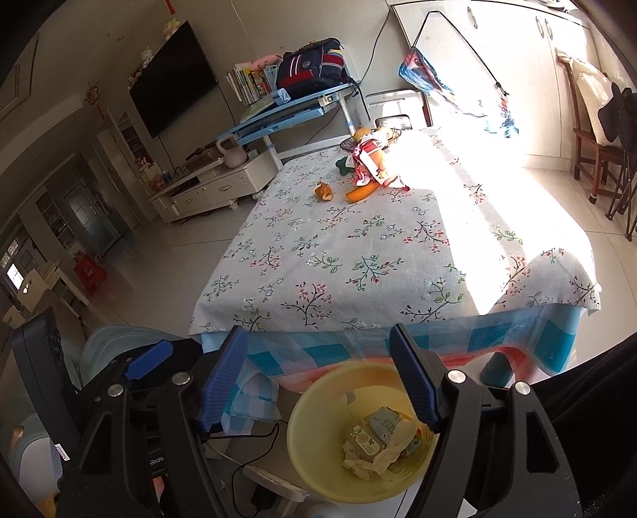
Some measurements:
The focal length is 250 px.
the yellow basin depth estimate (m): 0.276
